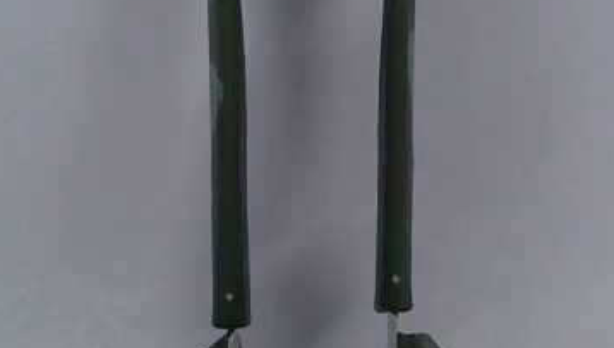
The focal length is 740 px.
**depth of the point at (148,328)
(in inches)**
6.8

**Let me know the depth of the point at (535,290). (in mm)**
178

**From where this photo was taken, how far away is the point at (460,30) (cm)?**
17.8

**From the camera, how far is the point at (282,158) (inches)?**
6.9

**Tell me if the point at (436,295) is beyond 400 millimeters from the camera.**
no

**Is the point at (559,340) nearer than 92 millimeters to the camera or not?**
no

